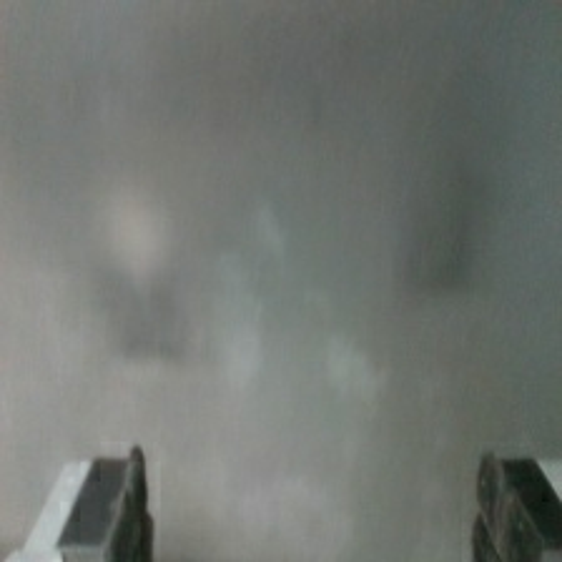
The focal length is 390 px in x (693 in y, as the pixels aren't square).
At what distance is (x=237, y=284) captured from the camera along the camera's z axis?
93 millimetres

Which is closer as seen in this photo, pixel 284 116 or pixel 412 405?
pixel 284 116

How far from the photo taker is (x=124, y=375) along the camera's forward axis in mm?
96

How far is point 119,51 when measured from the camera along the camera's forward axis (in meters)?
0.079

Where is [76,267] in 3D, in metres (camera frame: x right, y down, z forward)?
(-0.046, -0.001, 0.089)

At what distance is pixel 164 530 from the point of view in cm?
10.9

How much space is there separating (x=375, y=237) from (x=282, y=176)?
0.078 feet

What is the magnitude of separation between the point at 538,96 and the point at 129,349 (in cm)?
9.9

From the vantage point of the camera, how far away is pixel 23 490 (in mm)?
102

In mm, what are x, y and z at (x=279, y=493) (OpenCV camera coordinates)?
(-1, 34, 109)

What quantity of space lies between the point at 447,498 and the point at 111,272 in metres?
0.097

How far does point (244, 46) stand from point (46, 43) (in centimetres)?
3.8

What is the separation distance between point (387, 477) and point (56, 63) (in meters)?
0.098

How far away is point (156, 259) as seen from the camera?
90 millimetres

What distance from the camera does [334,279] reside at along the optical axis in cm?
9.5

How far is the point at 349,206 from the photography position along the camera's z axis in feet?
0.299

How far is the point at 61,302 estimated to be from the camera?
90 millimetres

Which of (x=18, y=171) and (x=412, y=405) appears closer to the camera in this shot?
(x=18, y=171)

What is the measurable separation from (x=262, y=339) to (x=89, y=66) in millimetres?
50

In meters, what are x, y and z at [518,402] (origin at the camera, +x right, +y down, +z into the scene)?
(0.064, 0.019, 0.109)
